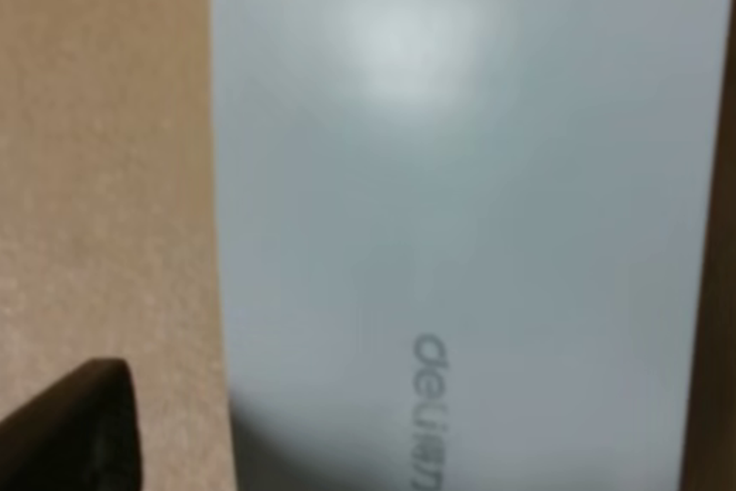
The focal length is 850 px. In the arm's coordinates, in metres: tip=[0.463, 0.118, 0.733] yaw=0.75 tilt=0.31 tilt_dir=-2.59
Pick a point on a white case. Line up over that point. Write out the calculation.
White case: at (462, 208)
Spot straight below the gripper: (463, 419)
Gap right in the picture ~ 0.003 m
Gap up in the picture ~ 0.035 m
Picture right, in the arm's axes = (cos(yaw), sin(yaw)) = (cos(0.75), sin(0.75)) = (0.732, 0.682)
Picture up, in the arm's axes = (-sin(yaw), cos(yaw)) = (-0.682, 0.732)
Move = gap right * picture right + gap up * picture up = 0.003 * (0.732, 0.682) + 0.035 * (-0.682, 0.732) = (-0.022, 0.028) m
Goal = tip + move = (0.463, 0.118) + (-0.022, 0.028) = (0.441, 0.146) m
Distance to move = sqrt((-0.022)**2 + 0.028**2) = 0.036 m
Already lined up (within 0.02 m)? 0.036 >= 0.02, so no
